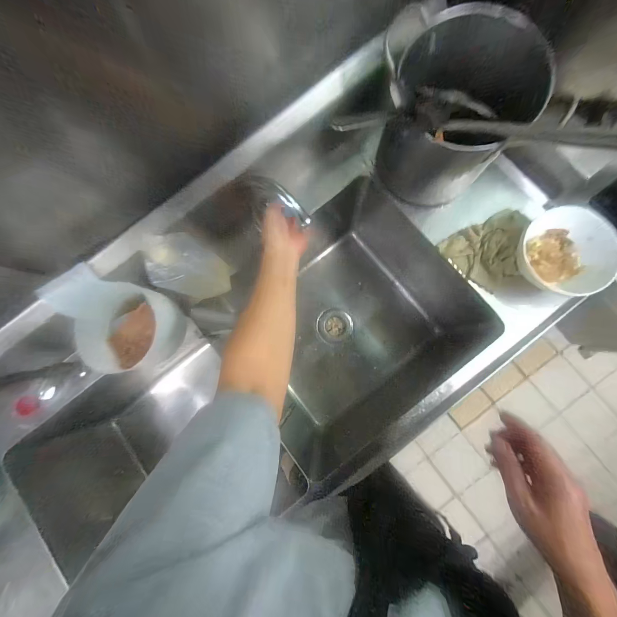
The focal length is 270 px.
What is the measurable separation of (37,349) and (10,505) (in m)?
0.403

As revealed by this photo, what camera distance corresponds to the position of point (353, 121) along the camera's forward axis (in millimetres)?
551

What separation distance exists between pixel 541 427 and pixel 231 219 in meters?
1.577

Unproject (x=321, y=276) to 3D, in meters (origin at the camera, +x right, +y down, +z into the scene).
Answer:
(0.043, -0.110, 0.911)

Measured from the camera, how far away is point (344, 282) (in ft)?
3.004

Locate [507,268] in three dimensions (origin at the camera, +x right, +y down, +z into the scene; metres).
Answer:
(0.399, -0.081, 0.537)

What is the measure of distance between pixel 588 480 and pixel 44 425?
192.5cm

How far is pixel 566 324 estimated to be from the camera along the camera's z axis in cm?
81.6

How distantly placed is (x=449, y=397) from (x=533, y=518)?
0.243 m

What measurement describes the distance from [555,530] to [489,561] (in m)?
1.249

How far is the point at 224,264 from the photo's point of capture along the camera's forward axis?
57.4 centimetres

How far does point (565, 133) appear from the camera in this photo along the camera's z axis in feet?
1.871

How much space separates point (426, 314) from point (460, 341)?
12.0 cm

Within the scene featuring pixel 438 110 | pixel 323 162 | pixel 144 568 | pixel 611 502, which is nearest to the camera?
pixel 144 568

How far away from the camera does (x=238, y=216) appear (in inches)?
22.77

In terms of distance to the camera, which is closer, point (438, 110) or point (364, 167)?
point (438, 110)

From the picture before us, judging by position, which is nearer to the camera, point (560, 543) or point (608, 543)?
point (560, 543)

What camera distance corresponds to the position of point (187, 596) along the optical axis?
0.524 feet

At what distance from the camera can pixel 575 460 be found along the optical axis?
3.795ft

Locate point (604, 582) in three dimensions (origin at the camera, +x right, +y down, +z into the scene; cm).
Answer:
(28.7, 26.6, 26.0)

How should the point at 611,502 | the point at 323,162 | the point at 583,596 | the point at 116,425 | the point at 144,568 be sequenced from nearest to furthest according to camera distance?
1. the point at 144,568
2. the point at 583,596
3. the point at 323,162
4. the point at 116,425
5. the point at 611,502

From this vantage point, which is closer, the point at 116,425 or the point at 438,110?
the point at 438,110

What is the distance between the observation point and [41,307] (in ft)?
1.526
